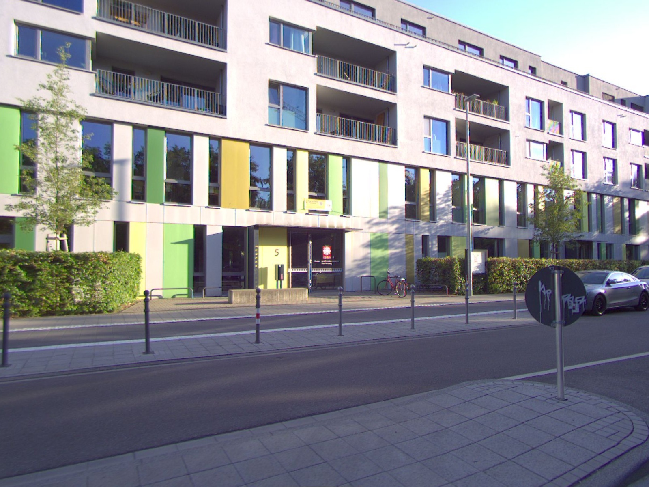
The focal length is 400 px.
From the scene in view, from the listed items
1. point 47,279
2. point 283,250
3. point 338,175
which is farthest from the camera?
point 338,175

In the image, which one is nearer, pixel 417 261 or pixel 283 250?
pixel 283 250

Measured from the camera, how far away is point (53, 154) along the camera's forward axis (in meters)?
12.4

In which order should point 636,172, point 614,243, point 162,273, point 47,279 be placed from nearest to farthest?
point 47,279, point 162,273, point 614,243, point 636,172

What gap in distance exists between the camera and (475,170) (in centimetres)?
2507

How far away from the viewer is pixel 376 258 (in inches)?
837

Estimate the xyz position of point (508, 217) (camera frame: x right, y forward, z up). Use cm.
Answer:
(1219, 2667, 166)

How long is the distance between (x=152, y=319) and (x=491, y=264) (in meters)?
15.7

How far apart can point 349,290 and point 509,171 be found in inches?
594

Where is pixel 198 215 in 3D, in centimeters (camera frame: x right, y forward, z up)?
(-534, 1685, 115)

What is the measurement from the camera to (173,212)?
16359 mm

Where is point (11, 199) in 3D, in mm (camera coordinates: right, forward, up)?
(-10865, 13770, 1455)

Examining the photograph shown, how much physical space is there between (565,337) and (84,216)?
15.6m

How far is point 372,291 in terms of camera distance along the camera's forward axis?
18.5 m

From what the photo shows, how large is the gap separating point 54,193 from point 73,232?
295 cm

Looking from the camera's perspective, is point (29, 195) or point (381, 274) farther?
point (381, 274)

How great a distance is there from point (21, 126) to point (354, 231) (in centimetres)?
1439

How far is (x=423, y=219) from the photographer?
23.0 metres

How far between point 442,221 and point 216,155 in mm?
13499

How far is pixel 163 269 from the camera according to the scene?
16.1 meters

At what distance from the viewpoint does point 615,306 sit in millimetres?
14055

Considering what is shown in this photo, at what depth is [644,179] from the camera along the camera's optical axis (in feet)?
118

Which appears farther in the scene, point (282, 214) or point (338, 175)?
point (338, 175)
